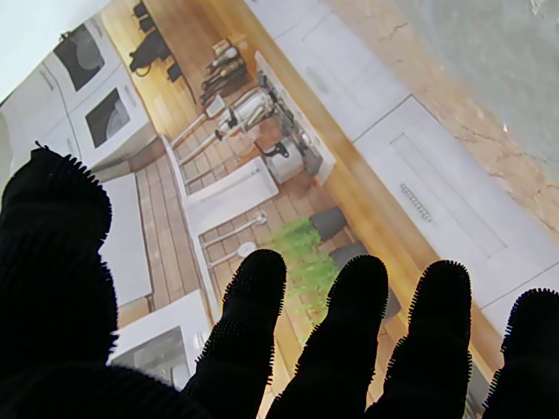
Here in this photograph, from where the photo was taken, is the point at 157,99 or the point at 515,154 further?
the point at 157,99

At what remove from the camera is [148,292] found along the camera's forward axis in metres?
0.70

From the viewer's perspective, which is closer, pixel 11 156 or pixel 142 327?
pixel 142 327

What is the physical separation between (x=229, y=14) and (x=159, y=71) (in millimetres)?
216

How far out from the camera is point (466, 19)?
0.37 meters

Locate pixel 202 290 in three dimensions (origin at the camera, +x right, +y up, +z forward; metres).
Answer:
(-0.123, -0.131, 0.663)

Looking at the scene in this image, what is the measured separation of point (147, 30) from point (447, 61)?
87.6 cm

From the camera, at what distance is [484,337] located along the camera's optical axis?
48.4 cm

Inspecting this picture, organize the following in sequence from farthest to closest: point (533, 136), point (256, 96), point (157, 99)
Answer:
1. point (157, 99)
2. point (256, 96)
3. point (533, 136)

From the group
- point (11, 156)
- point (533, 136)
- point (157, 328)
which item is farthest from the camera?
point (11, 156)

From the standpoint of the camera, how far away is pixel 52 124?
115.6 centimetres

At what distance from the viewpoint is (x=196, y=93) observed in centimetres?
93.9

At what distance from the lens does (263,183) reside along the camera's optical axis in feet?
2.51

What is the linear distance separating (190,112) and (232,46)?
17.8cm

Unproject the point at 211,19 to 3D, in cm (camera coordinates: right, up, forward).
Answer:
(-16.2, 45.4, 100.4)

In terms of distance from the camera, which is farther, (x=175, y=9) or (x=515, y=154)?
(x=175, y=9)

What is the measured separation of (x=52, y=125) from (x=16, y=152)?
0.447 ft

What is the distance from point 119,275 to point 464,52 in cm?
64.7

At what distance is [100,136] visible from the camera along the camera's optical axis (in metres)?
1.04

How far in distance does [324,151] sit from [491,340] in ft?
1.34

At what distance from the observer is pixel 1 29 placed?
119.0 cm

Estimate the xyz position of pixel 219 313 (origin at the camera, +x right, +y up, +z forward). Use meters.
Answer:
(-0.090, -0.159, 0.624)

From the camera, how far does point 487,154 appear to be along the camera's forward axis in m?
0.52
